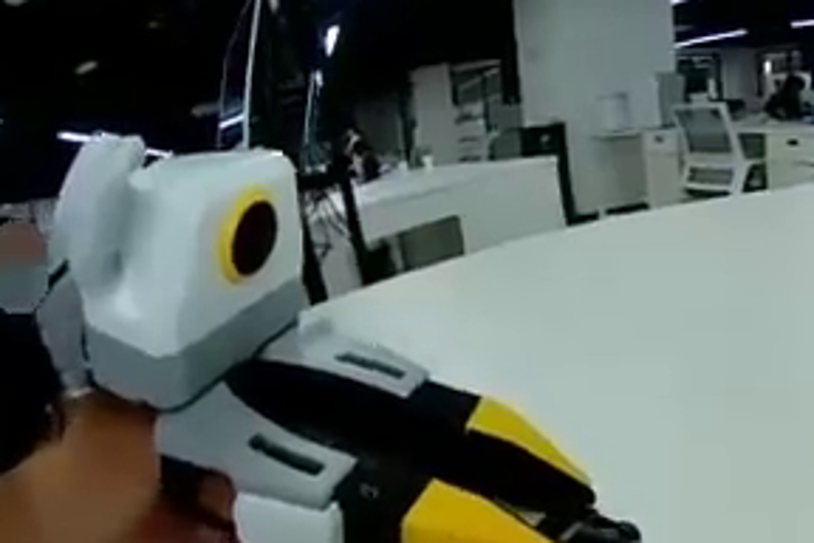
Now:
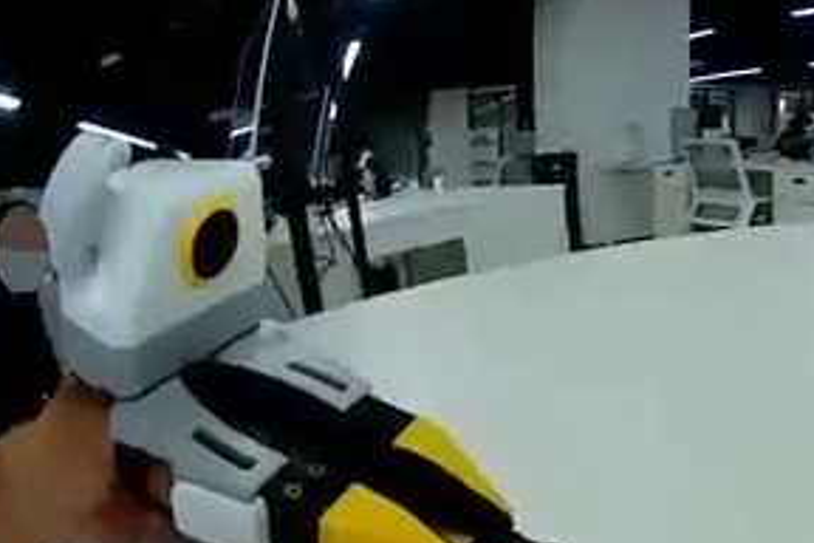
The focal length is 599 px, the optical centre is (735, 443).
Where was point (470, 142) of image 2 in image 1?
[456, 119]
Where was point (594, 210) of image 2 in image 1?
[585, 179]
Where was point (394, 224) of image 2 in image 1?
[387, 206]
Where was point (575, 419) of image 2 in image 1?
[616, 396]
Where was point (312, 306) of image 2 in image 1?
[316, 295]
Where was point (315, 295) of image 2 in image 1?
[318, 283]
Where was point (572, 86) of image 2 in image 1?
[556, 57]
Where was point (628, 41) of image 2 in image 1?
[610, 10]
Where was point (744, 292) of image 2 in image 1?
[762, 259]
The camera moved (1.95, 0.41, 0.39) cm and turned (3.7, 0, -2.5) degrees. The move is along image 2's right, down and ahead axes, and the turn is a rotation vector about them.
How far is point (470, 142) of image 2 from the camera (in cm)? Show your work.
In image 1: (456, 119)
Lens distortion: too large to triangulate
Depth by eye ~ 481.6 cm
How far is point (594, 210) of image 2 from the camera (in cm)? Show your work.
In image 1: (585, 179)
Lens distortion: too large to triangulate
Depth by eye ~ 449.0 cm
